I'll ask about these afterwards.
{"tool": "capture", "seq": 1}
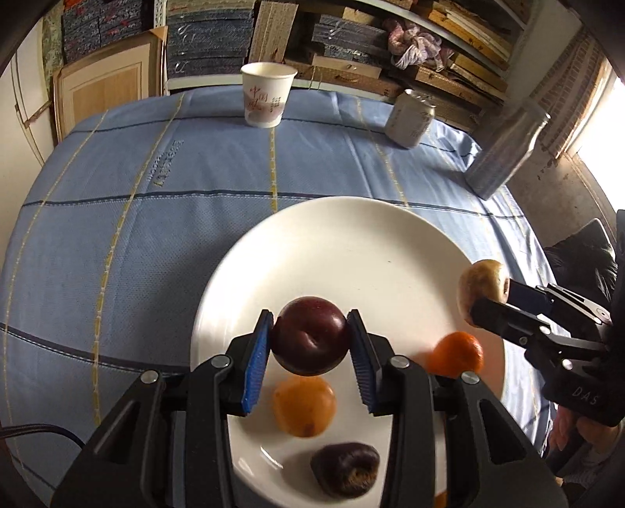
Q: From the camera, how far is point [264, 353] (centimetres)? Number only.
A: 9.9
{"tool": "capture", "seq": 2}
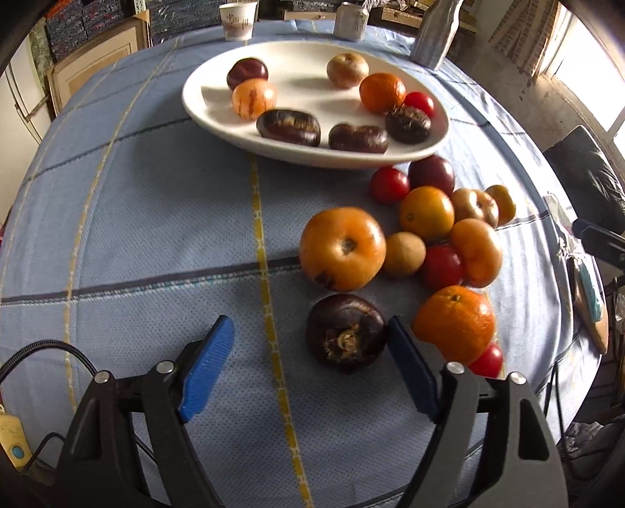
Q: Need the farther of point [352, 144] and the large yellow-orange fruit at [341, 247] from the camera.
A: point [352, 144]
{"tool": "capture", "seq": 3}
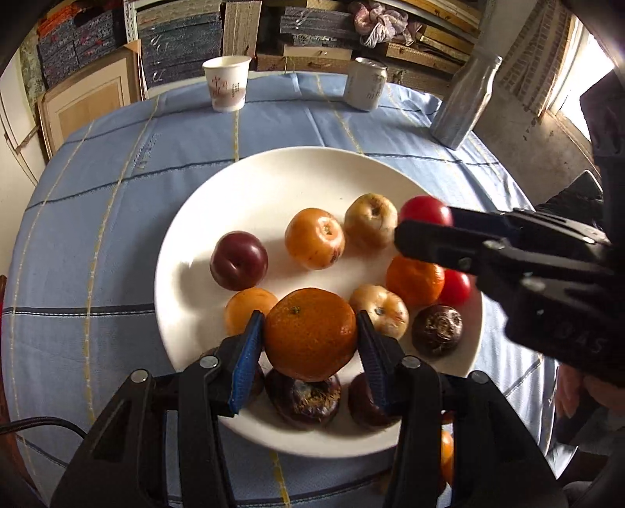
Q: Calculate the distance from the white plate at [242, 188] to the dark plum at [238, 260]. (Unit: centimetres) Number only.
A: 8.6
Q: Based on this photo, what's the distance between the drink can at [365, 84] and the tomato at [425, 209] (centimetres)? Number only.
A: 32.6
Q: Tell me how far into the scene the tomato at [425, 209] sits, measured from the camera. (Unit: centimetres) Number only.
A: 10.9
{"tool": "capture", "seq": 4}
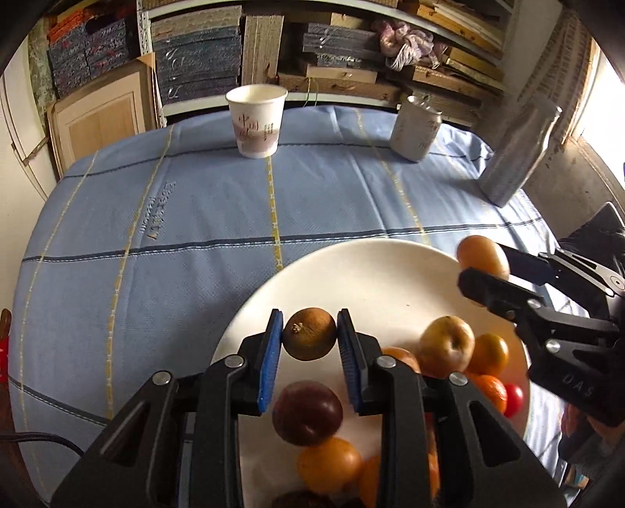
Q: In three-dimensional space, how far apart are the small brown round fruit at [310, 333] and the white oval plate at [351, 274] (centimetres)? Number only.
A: 8.3
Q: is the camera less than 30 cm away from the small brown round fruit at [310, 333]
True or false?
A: True
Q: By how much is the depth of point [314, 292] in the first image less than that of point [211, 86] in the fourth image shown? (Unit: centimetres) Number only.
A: 63.7
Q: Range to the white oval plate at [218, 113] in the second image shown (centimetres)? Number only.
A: 17.1
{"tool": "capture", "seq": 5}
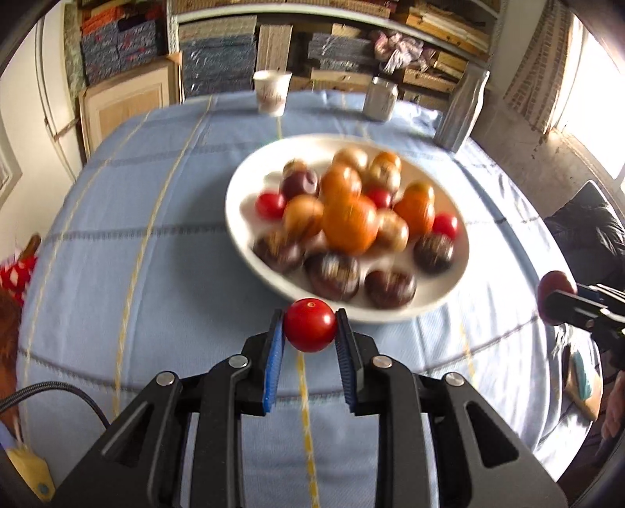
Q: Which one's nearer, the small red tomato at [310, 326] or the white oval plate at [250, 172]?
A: small red tomato
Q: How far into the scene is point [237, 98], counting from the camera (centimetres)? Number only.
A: 44.0
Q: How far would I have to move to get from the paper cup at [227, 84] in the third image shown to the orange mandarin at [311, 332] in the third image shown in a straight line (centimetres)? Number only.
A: 34.4
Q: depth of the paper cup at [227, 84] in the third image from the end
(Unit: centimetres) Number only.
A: 26.3
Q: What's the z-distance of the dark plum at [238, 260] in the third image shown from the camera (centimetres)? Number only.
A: 14.5
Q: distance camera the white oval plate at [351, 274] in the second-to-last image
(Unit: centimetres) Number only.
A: 18.1
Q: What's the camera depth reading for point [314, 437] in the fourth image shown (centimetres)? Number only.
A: 10.0
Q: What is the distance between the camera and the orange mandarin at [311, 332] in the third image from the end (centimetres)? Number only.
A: 9.8
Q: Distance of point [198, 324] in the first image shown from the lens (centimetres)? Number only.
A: 12.3
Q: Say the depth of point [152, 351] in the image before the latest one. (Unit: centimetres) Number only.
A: 14.8
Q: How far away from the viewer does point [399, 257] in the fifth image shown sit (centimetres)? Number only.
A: 22.3
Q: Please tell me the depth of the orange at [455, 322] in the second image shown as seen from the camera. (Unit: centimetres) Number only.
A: 9.7
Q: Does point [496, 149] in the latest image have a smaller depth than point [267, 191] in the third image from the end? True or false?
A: False
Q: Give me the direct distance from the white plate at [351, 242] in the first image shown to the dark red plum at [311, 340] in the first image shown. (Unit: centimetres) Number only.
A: 12.1
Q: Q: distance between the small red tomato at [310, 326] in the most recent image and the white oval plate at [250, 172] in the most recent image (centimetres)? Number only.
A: 19.4
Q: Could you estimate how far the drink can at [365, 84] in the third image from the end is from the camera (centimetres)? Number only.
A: 30.8
